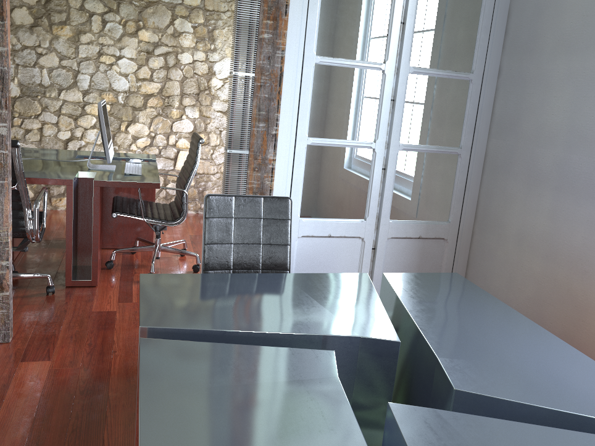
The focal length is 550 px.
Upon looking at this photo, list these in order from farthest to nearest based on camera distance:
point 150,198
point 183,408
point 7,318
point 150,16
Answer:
point 150,16
point 150,198
point 7,318
point 183,408

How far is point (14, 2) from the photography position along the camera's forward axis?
4902mm

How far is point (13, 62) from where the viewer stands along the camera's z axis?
16.5 feet

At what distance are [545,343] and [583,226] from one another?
877mm

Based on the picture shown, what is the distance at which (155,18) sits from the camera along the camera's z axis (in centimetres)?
526

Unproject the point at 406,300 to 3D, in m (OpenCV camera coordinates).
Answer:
(0.43, 0.31, 2.20)

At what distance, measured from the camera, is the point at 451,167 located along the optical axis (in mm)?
3233

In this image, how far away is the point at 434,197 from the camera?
325cm

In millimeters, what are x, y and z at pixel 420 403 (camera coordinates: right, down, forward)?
(412, 605, 1878)

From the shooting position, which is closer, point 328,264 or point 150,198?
point 328,264

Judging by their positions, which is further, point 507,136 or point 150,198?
point 150,198

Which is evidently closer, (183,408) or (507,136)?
(183,408)

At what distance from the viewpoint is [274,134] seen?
2.87 m

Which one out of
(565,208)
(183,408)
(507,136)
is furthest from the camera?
(507,136)

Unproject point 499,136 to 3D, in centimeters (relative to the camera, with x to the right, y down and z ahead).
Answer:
(116, -50, 314)

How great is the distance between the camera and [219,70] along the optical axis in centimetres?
556

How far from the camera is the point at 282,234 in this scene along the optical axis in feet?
8.71

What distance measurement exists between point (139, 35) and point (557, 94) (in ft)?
13.2

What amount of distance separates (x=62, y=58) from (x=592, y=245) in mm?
4764

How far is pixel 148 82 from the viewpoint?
5408mm

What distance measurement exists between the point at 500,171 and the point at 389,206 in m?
0.66

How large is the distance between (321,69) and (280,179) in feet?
2.06

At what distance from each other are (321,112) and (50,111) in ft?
11.3
